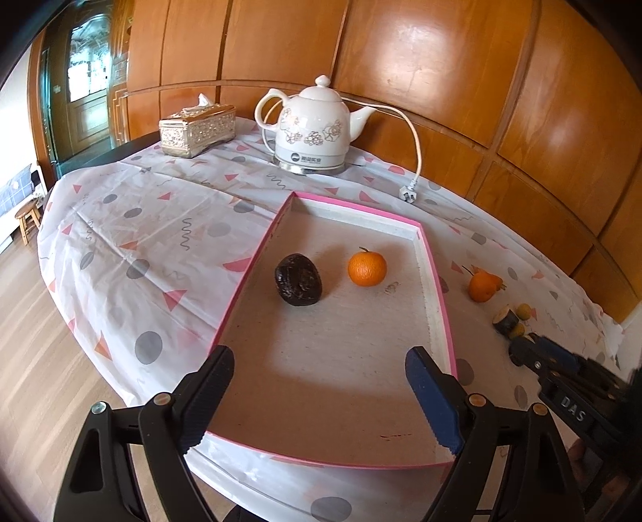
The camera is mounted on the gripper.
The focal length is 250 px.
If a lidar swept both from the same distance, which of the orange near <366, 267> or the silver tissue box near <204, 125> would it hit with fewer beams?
The orange.
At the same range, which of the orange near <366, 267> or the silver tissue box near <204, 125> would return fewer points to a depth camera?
The orange.
